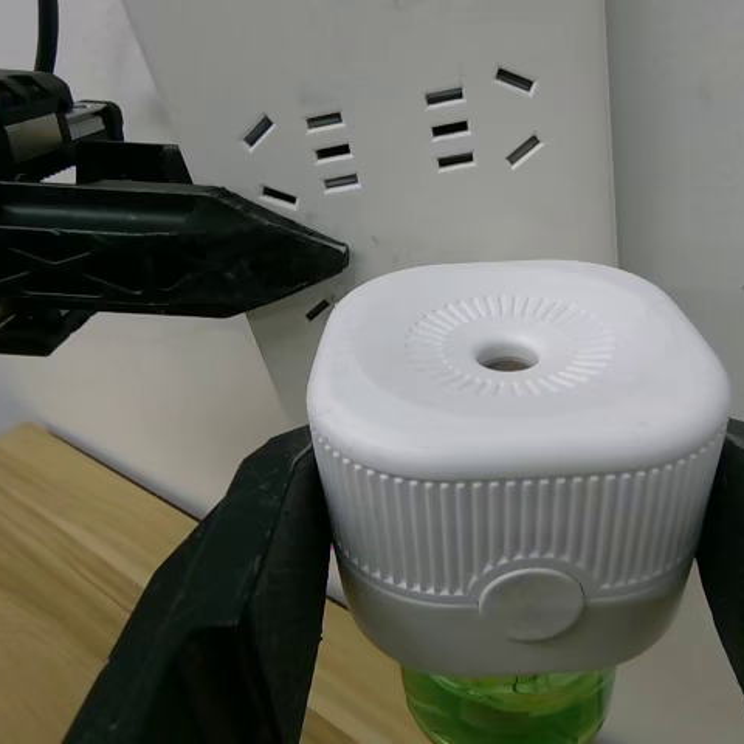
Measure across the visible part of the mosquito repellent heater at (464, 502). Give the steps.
Physical span ≈ 4.9 cm
Edges: (327, 502), (707, 502)
Span in the image = 707 − 327 = 380 px
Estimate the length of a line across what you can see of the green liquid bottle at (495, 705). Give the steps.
Physical span ≈ 3.6 cm
Edges: (406, 705), (606, 706)
Span in the image = √((606 − 406)² + (706 − 705)²) = 200 px
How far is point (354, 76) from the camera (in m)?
0.119
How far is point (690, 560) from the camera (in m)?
0.084
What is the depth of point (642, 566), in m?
0.076
